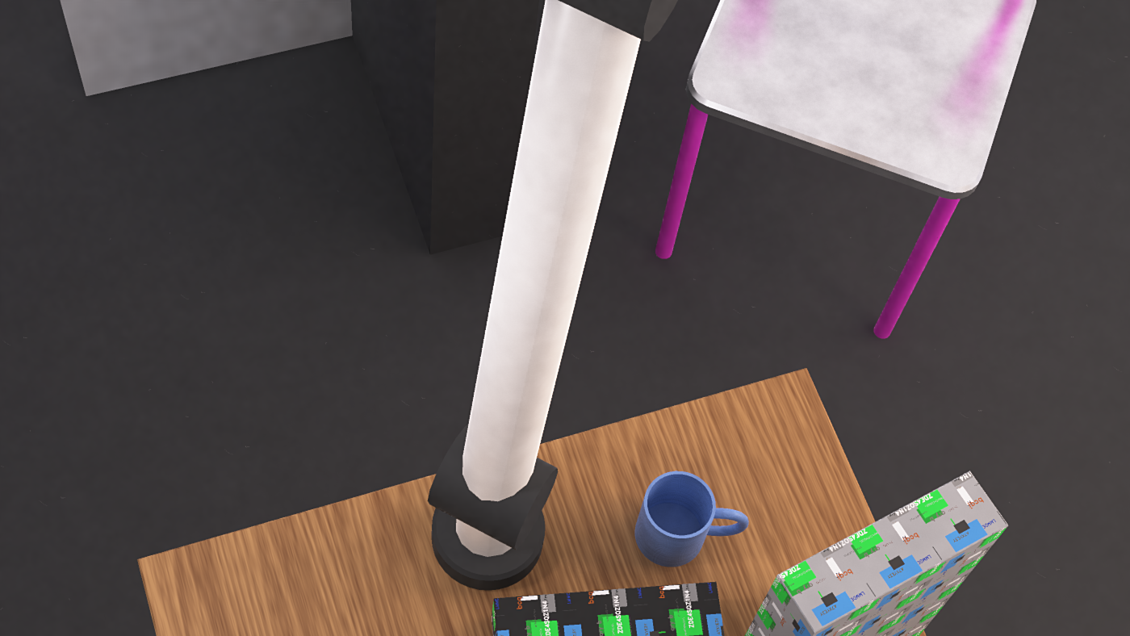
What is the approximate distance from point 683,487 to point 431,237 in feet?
4.05

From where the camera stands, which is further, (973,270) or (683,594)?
(973,270)

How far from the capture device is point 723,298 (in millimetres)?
2934

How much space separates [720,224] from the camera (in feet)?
9.84

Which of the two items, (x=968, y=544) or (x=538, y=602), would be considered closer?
(x=968, y=544)

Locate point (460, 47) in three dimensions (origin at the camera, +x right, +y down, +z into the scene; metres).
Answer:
(-0.143, -0.370, 2.448)

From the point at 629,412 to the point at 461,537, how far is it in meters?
1.16

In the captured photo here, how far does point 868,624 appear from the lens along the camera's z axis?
4.946ft

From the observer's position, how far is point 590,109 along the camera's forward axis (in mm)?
1149

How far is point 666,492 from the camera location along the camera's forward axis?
5.696 feet

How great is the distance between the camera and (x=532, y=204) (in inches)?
48.83

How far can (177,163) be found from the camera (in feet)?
9.76

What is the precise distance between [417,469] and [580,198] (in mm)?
1573

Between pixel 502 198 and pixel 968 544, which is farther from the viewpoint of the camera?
pixel 502 198

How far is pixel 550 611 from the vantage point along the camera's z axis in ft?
5.41

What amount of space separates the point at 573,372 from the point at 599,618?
47.87 inches

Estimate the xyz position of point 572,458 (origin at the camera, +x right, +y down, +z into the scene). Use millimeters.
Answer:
(8, 139, 1781)
